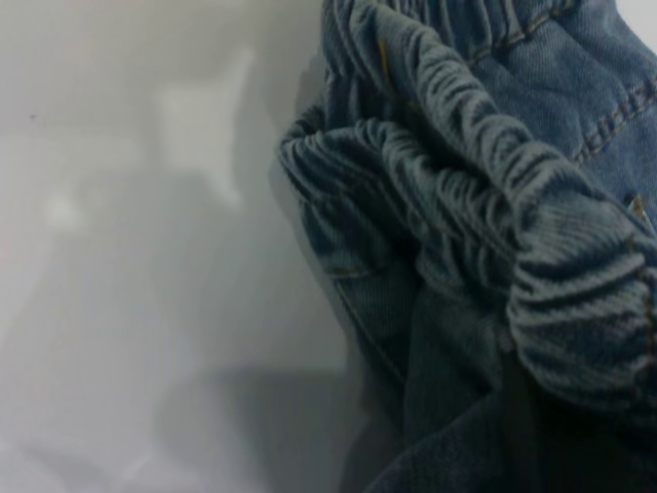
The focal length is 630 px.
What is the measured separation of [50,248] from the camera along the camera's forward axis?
0.14 m

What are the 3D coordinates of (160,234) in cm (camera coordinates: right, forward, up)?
(-4.3, 15.5, 0.5)

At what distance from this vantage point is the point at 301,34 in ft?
0.56

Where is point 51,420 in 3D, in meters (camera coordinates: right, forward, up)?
(-0.064, 0.144, -0.038)

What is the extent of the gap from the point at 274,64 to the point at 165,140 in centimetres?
3.7

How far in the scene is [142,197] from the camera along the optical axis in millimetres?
152

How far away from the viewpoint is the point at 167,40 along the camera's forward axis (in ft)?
0.51

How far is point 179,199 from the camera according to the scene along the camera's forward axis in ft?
0.51

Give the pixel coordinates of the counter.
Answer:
(144, 257)

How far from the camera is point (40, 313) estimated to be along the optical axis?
14.2 centimetres

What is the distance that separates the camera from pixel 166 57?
154 millimetres

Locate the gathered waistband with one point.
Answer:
(482, 216)

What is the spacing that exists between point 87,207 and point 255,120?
0.05m

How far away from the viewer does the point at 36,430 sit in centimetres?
14.3

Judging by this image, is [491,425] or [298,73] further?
[298,73]

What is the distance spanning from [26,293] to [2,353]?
0.01 meters

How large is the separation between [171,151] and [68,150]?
0.077ft
